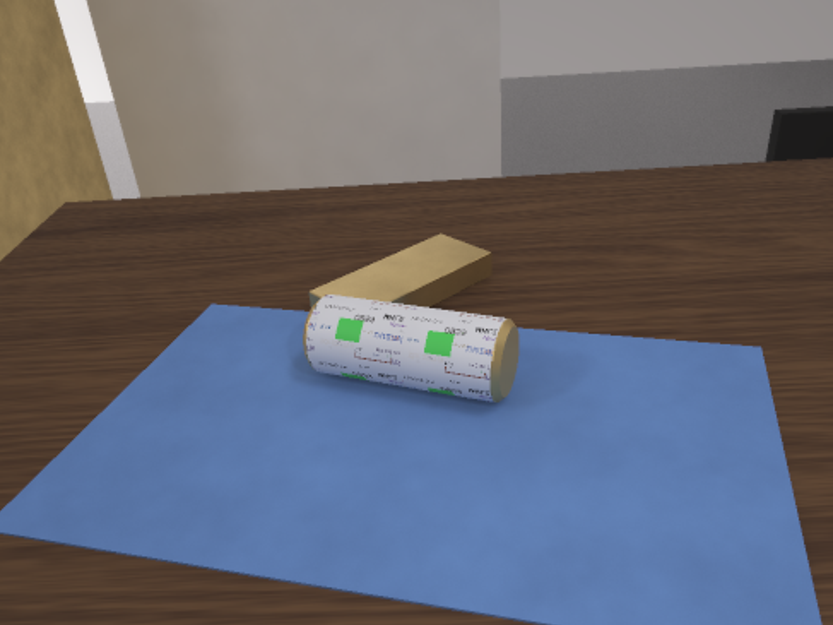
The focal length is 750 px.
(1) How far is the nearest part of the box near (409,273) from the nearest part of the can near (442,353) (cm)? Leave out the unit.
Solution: 0.7
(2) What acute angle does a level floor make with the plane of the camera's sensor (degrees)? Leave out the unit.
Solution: 61
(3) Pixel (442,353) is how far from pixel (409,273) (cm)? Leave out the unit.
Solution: 15.1
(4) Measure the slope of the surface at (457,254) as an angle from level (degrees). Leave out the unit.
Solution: 0
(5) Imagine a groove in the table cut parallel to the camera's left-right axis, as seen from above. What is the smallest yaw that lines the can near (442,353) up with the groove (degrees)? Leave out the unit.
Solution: 22
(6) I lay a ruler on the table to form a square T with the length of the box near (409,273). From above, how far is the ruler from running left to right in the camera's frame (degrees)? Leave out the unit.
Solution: 50
